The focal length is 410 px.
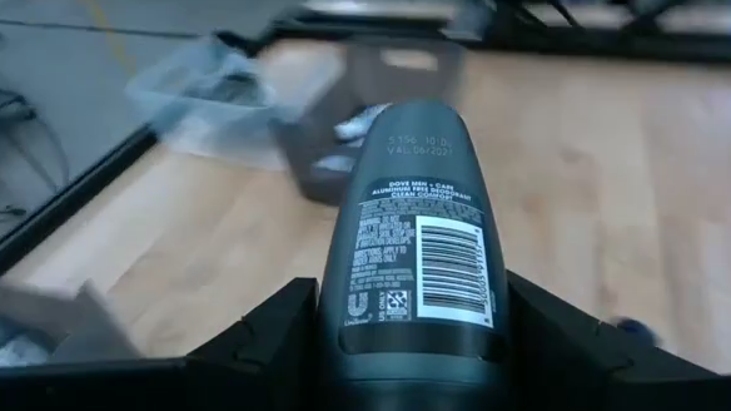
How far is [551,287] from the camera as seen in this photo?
309 mm

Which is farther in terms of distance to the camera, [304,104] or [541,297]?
[304,104]

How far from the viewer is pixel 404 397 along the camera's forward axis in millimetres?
69

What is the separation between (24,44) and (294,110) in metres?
4.18

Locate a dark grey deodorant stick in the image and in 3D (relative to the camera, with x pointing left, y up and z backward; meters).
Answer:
(418,223), at (-0.012, -0.004, -0.091)

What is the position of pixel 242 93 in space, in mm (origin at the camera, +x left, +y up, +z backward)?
(142, 129, -472)

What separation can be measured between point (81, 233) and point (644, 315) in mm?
505

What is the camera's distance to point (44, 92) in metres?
2.67

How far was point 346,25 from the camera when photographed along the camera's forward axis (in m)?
0.69

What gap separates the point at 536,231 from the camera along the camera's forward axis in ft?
1.15

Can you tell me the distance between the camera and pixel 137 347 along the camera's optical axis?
12.19 inches

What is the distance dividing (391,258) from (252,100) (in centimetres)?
42.4

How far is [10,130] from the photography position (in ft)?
7.72

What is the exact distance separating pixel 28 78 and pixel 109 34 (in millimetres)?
730

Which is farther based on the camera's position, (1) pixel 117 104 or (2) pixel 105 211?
(1) pixel 117 104

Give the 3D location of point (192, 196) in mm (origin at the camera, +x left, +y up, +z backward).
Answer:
(185, 10, -433)

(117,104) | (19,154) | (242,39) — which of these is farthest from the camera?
(117,104)

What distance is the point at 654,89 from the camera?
484 mm
